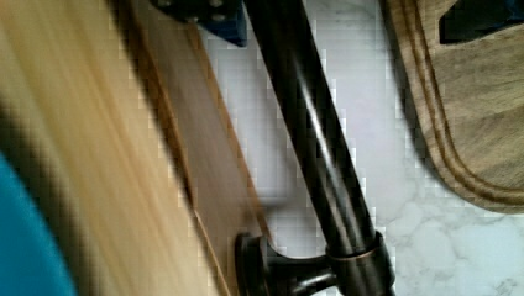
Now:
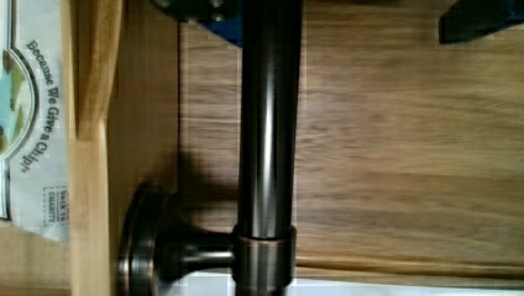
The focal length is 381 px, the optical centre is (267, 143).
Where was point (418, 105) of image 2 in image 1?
out of view
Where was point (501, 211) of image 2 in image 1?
out of view
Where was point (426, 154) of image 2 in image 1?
out of view
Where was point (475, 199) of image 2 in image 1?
out of view
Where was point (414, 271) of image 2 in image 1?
out of view
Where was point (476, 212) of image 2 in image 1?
out of view
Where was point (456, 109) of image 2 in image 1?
out of view
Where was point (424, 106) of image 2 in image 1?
out of view
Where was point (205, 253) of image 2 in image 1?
moved
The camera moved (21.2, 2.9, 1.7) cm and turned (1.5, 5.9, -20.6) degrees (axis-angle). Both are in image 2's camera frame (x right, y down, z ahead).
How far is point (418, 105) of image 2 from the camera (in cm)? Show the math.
Same point in image 1: out of view, so can't triangulate
Estimated depth ≈ 20.3 cm
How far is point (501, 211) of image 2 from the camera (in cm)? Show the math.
Same point in image 1: out of view, so can't triangulate
Estimated depth ≈ 21.2 cm
